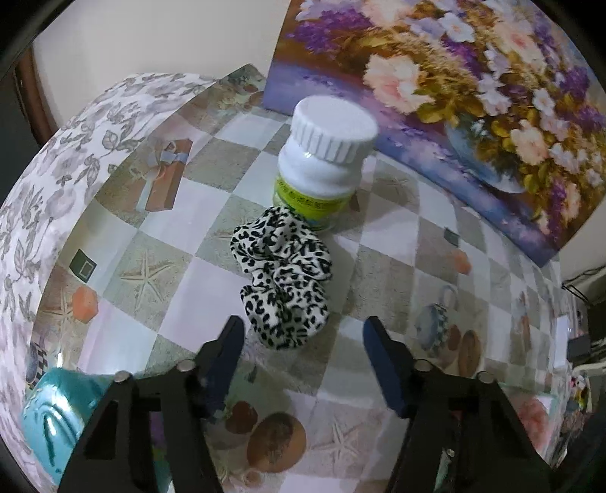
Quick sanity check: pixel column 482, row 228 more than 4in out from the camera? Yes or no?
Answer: Yes
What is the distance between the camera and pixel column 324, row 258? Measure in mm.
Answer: 146mm.
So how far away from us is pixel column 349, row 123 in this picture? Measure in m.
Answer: Its depth is about 0.111m.
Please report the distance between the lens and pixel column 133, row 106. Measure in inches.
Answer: It's about 9.0in away.
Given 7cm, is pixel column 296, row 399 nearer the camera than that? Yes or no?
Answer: No
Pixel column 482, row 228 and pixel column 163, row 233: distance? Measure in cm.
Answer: It comes to 38.9cm.
